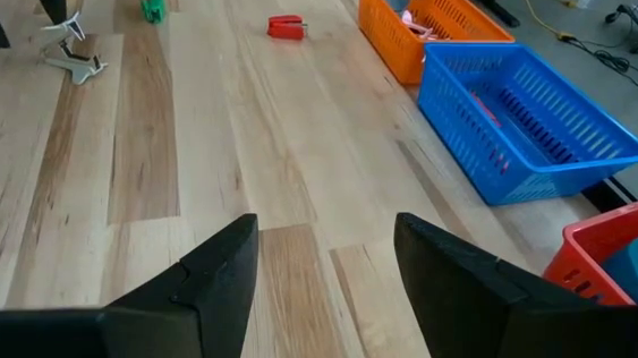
In the tool frame, the up-or-down offset from the tool line to the orange basket located at x=440, y=7 is 7.9 cm up.
The fingertips would come level with the orange basket located at x=440, y=7 after a forward move of 38.6 cm.
To bring the tool in line with the orange basket located at x=440, y=7, nudge it right.
